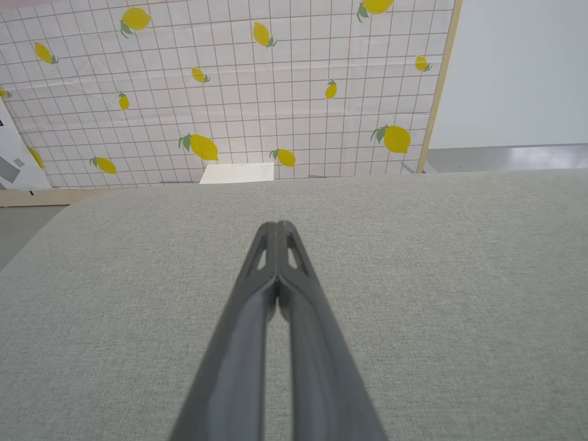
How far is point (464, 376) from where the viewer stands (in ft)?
0.694

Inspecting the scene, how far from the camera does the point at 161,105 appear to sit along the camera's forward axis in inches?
31.67

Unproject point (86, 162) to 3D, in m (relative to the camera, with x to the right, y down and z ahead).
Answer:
(-0.688, -0.192, 0.906)

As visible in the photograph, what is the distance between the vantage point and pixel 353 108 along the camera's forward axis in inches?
33.17

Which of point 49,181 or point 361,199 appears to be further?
point 49,181

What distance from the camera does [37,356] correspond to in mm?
218

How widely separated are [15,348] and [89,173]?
2.909 feet

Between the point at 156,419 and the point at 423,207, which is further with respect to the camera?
the point at 423,207

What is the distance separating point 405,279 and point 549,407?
0.397 feet

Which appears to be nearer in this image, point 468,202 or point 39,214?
point 468,202

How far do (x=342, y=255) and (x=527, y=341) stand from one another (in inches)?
5.97

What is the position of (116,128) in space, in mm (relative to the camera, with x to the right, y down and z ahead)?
(-540, -281, 839)

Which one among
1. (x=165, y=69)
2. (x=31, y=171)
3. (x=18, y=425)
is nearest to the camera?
(x=18, y=425)

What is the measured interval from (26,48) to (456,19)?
3.610 feet

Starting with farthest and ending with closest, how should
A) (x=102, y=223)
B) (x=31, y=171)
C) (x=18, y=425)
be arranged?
(x=31, y=171) → (x=102, y=223) → (x=18, y=425)

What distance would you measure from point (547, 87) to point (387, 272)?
113.8 centimetres

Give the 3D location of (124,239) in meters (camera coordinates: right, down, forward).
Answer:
(-0.199, 0.023, 0.331)

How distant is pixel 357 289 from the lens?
26.7cm

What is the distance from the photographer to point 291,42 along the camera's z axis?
0.729 meters

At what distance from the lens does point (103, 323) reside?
9.58 inches

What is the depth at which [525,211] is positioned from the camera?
357 mm

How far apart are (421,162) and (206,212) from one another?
0.794 metres

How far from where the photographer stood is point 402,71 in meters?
0.789
